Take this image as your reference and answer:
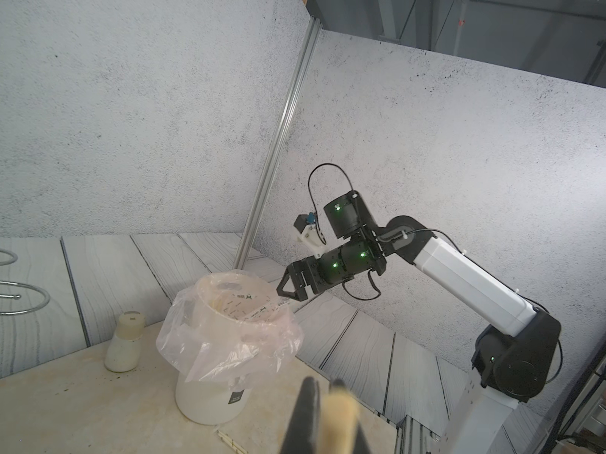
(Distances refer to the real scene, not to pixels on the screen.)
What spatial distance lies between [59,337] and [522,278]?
1.053m

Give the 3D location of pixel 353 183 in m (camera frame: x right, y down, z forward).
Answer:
(0.160, -0.123, 0.791)

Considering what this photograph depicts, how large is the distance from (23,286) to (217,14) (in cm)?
62.1

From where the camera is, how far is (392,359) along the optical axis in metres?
0.734

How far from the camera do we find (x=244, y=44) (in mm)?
670

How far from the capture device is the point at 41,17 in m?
0.387

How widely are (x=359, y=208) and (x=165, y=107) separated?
1.516 feet

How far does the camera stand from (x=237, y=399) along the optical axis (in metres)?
0.519

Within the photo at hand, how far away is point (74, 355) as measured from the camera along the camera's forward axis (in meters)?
0.543

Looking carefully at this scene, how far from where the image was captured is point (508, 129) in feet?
1.999

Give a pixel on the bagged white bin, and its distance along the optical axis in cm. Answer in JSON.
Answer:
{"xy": [206, 400], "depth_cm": 48.7}

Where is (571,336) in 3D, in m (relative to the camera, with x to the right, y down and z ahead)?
(0.644, 0.244, 0.559)

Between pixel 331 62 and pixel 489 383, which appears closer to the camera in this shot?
pixel 489 383

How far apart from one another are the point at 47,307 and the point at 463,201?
37.42 inches

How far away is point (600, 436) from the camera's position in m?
0.521

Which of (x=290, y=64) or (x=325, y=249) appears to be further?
(x=290, y=64)

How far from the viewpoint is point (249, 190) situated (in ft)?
2.944

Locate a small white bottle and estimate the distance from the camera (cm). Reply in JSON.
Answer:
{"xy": [124, 342], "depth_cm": 53.6}

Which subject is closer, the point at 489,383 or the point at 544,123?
the point at 489,383
